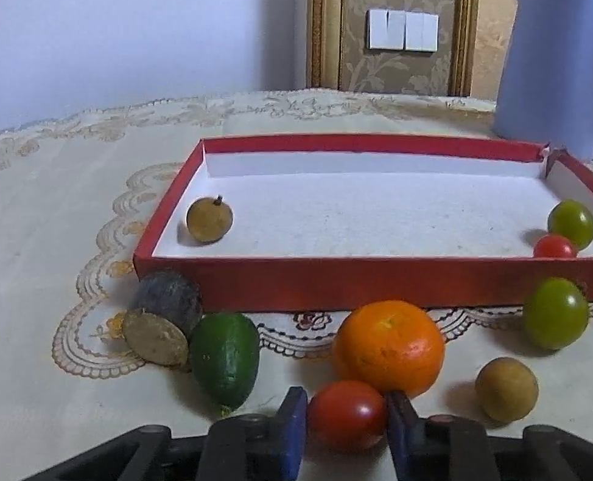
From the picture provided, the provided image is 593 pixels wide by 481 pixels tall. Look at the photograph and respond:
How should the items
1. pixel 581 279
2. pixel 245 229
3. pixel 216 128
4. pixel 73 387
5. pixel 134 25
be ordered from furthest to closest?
1. pixel 134 25
2. pixel 216 128
3. pixel 245 229
4. pixel 581 279
5. pixel 73 387

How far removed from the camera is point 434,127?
515 millimetres

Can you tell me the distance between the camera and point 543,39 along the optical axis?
418mm

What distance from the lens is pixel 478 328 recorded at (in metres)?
0.206

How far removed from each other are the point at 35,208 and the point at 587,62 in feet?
1.870

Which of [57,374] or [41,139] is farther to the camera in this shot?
[41,139]

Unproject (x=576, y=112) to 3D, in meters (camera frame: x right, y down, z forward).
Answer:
(0.309, -0.155, 0.428)

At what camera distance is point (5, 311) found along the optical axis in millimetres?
226

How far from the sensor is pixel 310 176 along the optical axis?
36.2 centimetres

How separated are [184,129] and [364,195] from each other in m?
0.268

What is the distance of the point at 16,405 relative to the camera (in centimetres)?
16.5

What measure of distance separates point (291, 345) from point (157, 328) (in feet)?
0.198

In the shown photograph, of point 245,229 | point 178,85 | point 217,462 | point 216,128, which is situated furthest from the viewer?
point 178,85

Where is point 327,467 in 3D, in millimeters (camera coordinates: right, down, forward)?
(9, 78, 143)

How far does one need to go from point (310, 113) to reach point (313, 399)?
0.456 metres

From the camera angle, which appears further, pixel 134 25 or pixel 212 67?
pixel 212 67

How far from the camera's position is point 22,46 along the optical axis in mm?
764

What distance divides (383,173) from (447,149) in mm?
59

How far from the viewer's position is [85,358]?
19.3 centimetres

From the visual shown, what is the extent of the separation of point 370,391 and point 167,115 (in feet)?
1.730

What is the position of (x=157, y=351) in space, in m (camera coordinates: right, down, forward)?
(-0.060, 0.046, 0.184)

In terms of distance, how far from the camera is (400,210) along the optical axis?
1.017 feet

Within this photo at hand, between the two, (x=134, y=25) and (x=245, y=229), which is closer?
(x=245, y=229)
